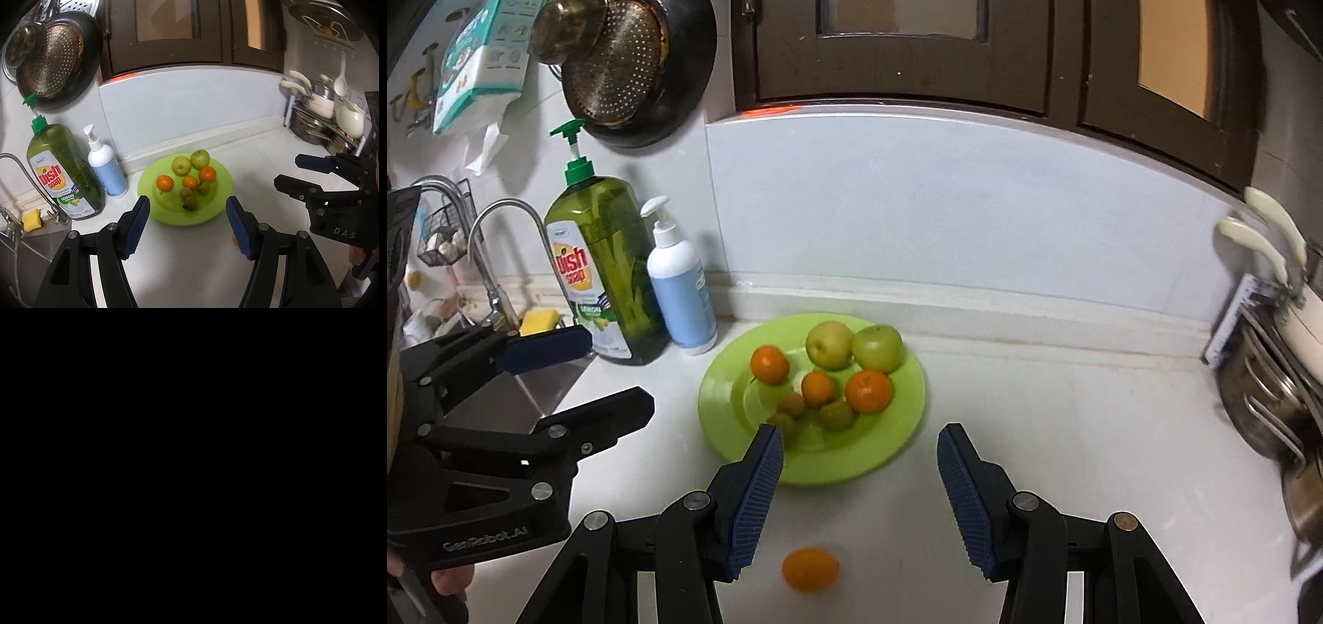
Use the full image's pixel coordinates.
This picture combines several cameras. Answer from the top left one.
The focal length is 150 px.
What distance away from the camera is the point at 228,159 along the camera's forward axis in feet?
1.395

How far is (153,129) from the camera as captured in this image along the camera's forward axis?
1.212ft

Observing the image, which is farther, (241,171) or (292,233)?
(241,171)

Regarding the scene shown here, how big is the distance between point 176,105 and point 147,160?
16.9 cm

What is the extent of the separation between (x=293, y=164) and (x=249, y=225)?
44.3cm

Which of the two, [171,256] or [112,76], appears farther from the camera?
[112,76]

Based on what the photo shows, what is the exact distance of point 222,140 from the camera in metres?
0.477

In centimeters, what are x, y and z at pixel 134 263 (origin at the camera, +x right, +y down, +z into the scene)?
(-9.6, 18.9, 20.4)

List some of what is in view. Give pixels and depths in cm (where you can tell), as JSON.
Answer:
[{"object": "tall green pump bottle", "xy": [62, 165]}, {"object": "white-and-blue pump bottle", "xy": [106, 163], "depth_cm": 26.0}]

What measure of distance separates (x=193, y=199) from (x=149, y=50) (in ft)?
1.272

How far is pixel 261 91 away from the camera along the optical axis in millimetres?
444

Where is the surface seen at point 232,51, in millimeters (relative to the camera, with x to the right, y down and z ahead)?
(155, -379, 378)

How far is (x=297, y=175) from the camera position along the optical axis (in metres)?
0.346

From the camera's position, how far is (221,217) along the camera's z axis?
10.96 inches

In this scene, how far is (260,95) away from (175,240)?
0.537 m

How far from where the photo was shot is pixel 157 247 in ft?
0.772

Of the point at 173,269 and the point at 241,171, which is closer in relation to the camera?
the point at 173,269

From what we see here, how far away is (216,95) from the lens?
38.5 cm
